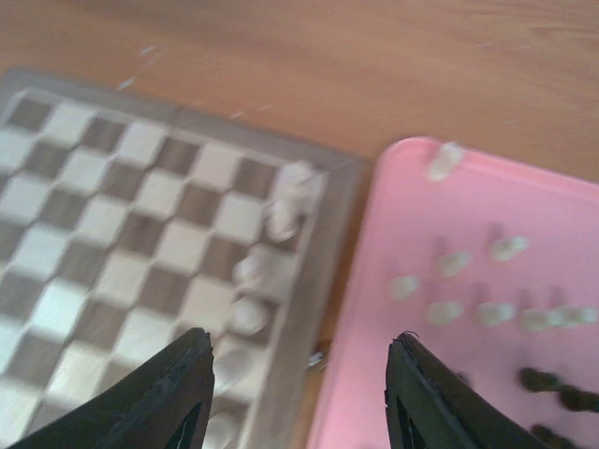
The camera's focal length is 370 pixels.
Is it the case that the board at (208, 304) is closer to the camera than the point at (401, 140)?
Yes
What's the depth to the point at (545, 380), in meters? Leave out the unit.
0.23
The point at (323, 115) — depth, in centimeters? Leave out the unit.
31
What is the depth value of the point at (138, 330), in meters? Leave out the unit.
0.22
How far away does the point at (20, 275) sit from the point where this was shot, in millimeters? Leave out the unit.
232
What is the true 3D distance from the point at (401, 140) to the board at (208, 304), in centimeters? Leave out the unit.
19
